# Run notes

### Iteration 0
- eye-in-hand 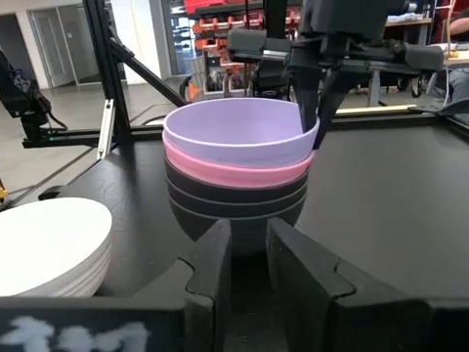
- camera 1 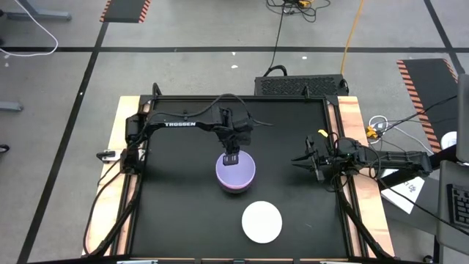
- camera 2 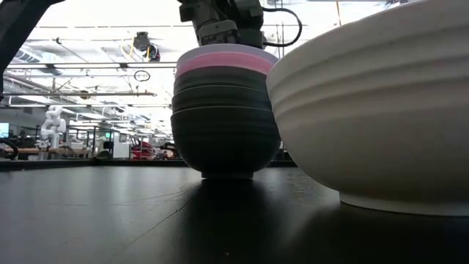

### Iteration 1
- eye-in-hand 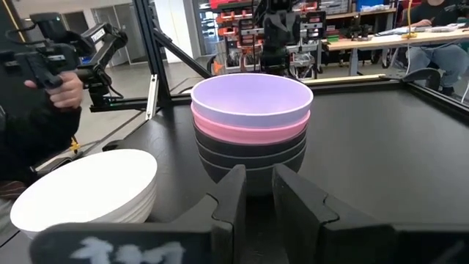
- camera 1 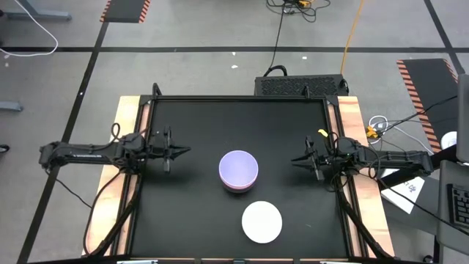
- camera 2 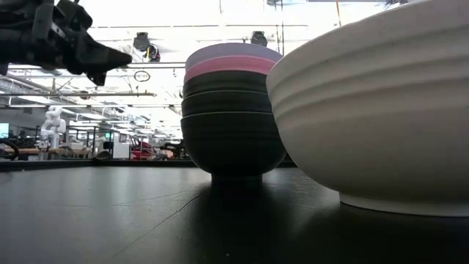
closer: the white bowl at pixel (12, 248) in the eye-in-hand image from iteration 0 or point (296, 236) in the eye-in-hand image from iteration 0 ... point (296, 236) in the eye-in-hand image from iteration 0
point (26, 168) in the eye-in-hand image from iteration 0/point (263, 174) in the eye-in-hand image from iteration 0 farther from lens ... point (26, 168) in the eye-in-hand image from iteration 0
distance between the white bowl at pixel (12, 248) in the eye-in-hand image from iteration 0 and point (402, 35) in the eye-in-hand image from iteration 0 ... 13.4 ft
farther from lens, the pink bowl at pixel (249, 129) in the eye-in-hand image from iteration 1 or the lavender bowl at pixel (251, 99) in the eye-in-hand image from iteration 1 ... the lavender bowl
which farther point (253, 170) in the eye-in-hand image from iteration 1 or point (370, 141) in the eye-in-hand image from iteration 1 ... point (370, 141) in the eye-in-hand image from iteration 1
